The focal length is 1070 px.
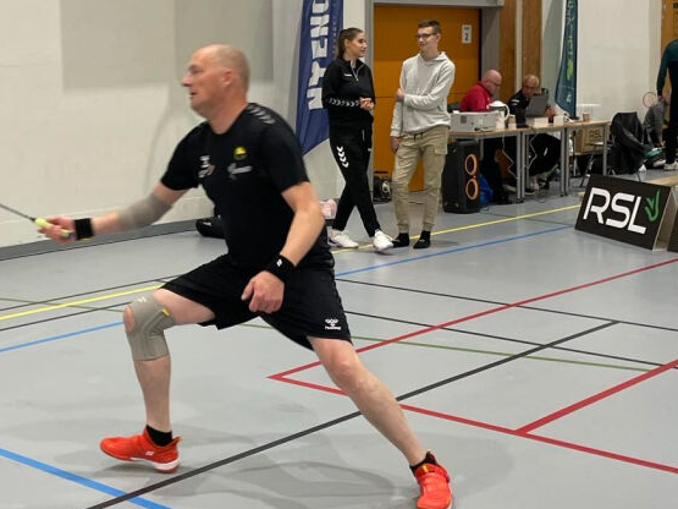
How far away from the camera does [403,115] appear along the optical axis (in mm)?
9296

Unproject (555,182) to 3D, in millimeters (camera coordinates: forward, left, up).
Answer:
(14477, -2883, 958)

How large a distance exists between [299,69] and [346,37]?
2.60m

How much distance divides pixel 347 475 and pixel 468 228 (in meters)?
6.94

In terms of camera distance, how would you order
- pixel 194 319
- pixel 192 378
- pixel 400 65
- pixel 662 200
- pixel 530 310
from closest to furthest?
pixel 194 319 < pixel 192 378 < pixel 530 310 < pixel 662 200 < pixel 400 65

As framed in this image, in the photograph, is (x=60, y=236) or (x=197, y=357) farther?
(x=197, y=357)

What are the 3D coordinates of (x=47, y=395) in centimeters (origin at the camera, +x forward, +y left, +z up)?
(523, 145, -70)

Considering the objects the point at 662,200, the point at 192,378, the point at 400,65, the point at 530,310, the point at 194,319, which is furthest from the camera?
the point at 400,65

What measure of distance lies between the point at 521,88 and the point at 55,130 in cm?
660

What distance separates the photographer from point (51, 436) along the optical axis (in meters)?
4.64

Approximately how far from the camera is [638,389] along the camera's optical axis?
5.28 metres

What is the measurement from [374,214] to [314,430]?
194 inches

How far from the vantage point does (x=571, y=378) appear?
216 inches

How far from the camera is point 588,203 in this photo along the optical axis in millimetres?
10353

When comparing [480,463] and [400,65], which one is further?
[400,65]

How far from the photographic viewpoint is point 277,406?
16.5 ft

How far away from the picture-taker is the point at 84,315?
7.07m

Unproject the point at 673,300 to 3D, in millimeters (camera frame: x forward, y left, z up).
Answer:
(7362, -2250, -307)

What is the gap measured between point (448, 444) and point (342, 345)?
981 mm

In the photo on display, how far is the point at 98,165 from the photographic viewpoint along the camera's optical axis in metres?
10.0

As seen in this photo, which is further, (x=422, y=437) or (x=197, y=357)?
(x=197, y=357)

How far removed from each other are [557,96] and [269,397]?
36.2 ft

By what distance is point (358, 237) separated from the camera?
10.4 meters
